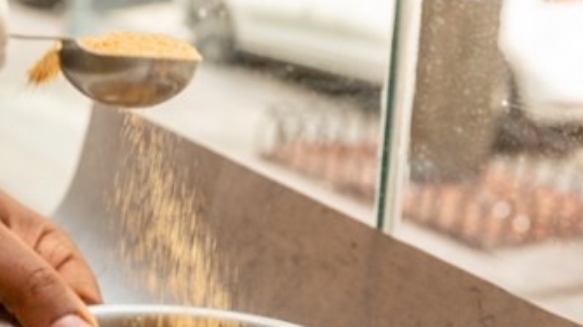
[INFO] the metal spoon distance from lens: 73.7 centimetres.
